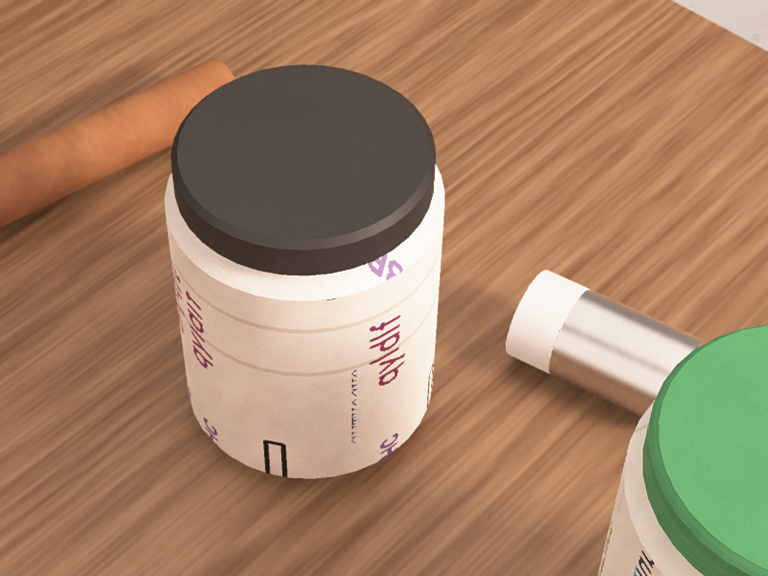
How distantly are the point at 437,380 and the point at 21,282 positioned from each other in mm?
161

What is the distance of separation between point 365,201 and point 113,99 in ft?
0.764

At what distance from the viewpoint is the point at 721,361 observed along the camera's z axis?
379 millimetres

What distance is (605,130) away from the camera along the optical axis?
2.074 ft

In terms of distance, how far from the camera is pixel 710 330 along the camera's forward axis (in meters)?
0.562

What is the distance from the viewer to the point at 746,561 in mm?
342

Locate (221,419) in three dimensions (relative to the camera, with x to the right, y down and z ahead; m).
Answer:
(-0.053, 0.043, 0.502)

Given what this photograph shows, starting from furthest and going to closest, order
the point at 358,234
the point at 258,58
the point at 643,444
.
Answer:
the point at 258,58 → the point at 358,234 → the point at 643,444

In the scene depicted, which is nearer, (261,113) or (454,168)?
(261,113)

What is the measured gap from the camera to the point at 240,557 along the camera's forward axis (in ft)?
1.628

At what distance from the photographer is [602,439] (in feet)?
1.737

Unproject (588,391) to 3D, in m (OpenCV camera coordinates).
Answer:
(0.071, 0.036, 0.531)

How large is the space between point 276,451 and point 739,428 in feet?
0.594

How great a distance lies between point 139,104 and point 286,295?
188mm

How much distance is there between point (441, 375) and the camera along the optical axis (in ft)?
1.792

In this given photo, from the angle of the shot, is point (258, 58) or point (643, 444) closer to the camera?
point (643, 444)

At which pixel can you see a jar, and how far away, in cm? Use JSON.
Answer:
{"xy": [306, 267], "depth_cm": 43.5}

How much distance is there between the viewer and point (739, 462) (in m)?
0.359
